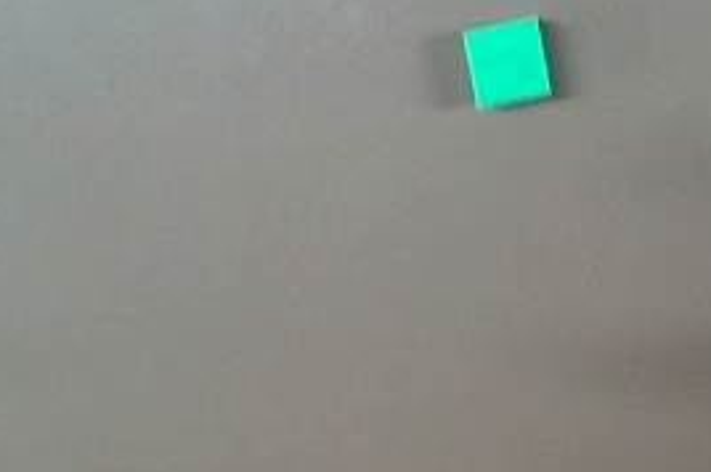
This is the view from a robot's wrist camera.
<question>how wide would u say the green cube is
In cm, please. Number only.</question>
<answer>3.5</answer>
